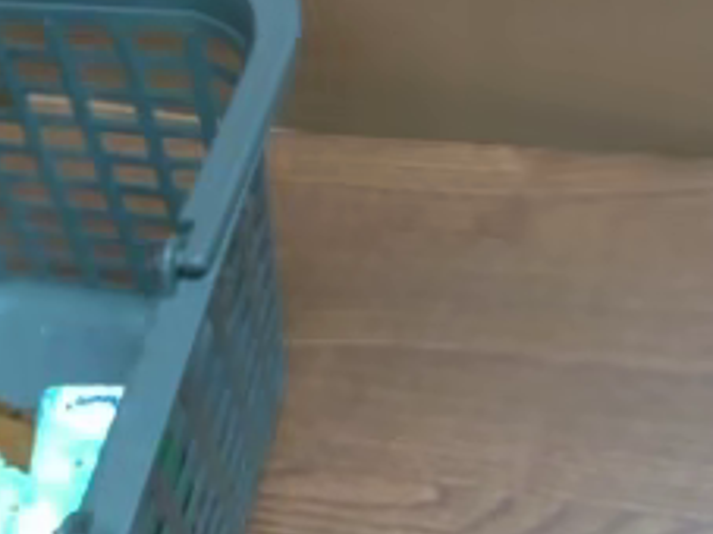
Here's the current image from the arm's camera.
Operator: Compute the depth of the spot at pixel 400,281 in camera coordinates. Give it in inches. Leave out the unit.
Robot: 25.8
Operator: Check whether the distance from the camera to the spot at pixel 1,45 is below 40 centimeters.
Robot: Nope
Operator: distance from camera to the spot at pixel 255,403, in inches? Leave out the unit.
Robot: 19.7
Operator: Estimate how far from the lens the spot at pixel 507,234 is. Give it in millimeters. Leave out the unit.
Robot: 668
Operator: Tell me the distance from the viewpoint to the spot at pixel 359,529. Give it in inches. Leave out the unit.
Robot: 22.1
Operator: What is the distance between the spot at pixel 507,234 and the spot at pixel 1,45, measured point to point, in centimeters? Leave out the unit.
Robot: 33.9
